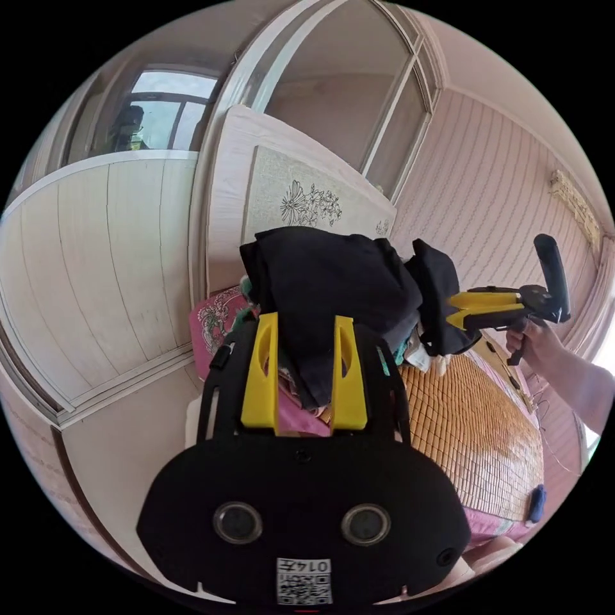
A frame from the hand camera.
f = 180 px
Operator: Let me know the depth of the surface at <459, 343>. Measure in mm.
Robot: ~381 mm.
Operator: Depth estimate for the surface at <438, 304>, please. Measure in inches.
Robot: ~14.8 in.
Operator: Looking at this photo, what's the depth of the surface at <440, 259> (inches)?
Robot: ~16.4 in.
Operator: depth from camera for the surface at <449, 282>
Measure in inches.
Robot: ~16.5 in.
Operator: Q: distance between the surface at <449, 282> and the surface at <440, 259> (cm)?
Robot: ~7.0 cm.
